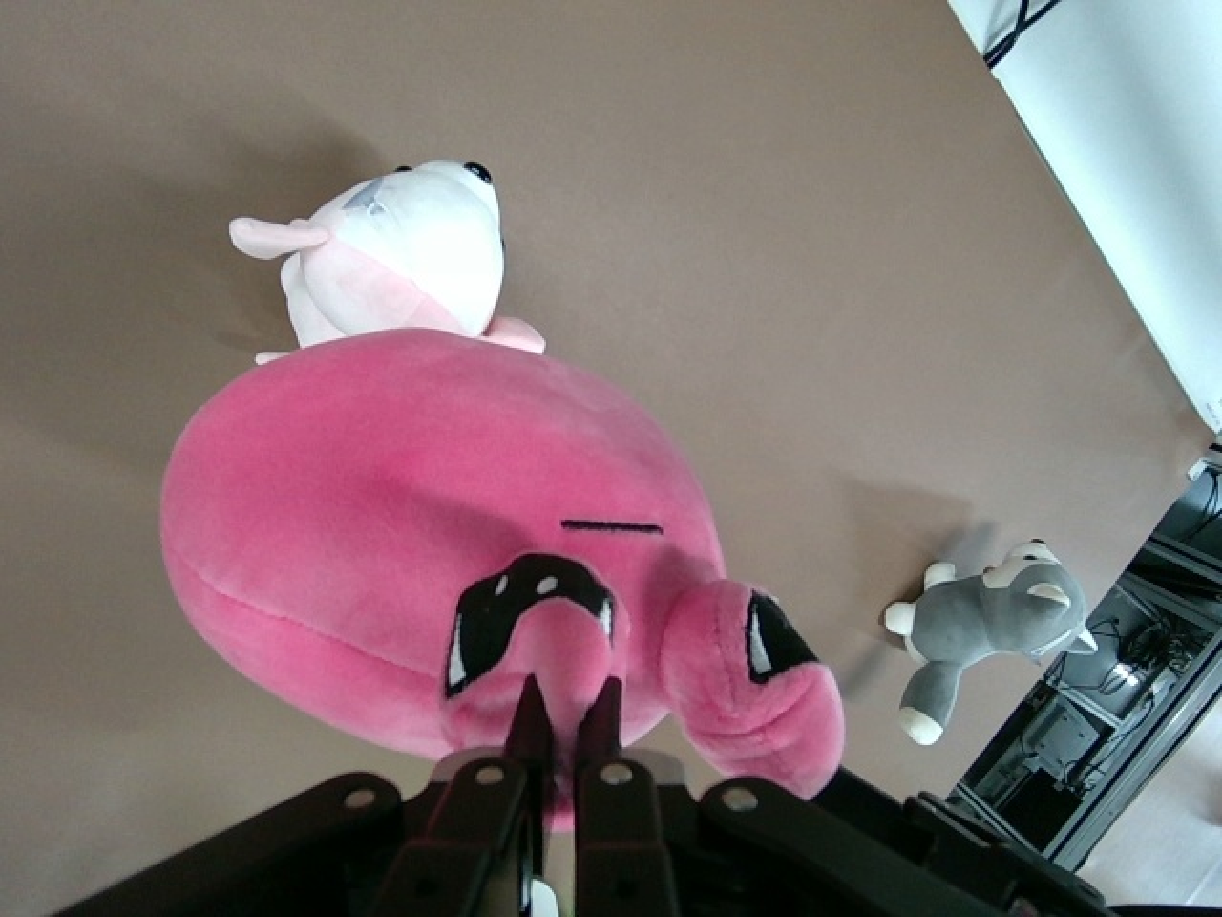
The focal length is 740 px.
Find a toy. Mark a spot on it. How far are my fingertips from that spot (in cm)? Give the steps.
Where the fingertips would meet: pixel (570, 746), depth ≈ 16.4 cm
Toy: pixel (382, 518), depth ≈ 19.8 cm
Forward = object depth - fingertip depth = 19.8 - 16.4 = 3.4 cm
Right of the fingertips ≈ -5.2 cm
Down from the fingertips ≈ -4.8 cm
Straight-line distance = √(forward² + right² + down²) = √(3.4² + (-5.2)² + (-4.8)²) = 7.9 cm
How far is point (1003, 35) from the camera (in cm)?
63.9
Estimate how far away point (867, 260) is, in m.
0.684
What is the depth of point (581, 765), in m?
0.127
